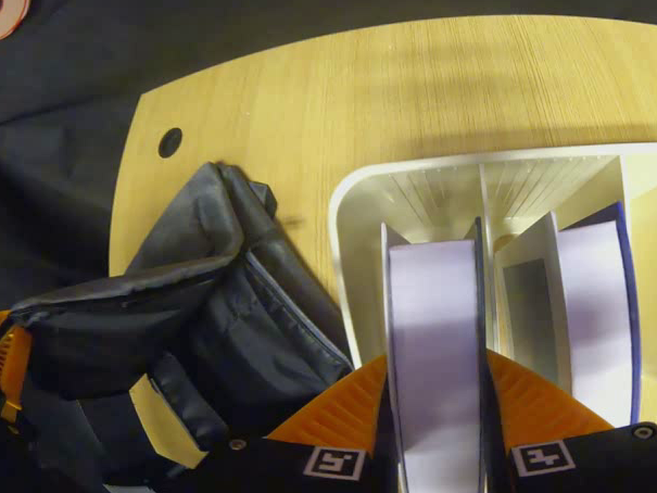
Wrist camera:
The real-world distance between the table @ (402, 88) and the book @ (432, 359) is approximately 38.0 cm.
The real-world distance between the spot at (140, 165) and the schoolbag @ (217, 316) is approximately 38.3 cm.
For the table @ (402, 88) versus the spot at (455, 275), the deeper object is the table @ (402, 88).
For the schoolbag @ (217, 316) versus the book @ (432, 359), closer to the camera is the book.
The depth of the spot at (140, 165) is 57.2 cm.
